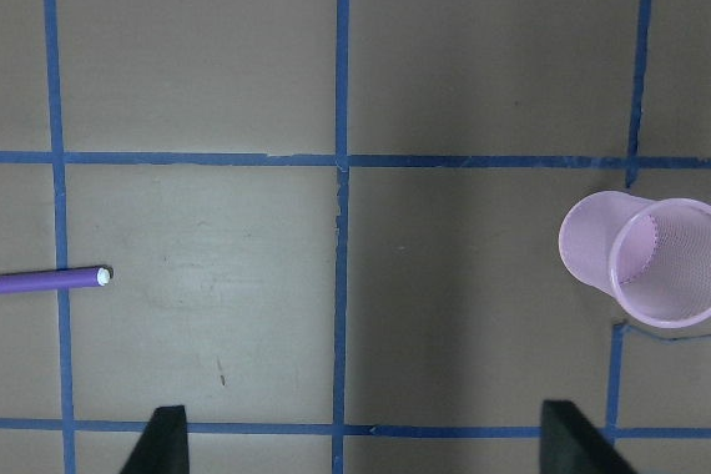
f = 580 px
Turn this photo 90° to the right: does the cup seen at (638, 248) end up below or above the purple pen seen at (77, 277)? Answer: Below
Looking at this photo's reflection in a mirror, which side of the picture is the purple pen seen at (77, 277) on, right or left? Answer: Right
